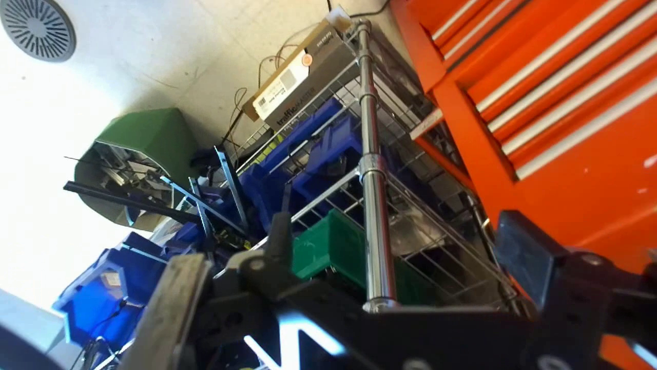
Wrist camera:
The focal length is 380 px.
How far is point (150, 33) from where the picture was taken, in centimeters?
114.8
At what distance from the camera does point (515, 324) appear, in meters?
0.091
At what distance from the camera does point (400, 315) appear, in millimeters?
84
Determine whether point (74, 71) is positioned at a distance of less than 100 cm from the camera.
nope
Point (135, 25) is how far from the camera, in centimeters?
113.7
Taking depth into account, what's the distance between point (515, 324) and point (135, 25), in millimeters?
1328
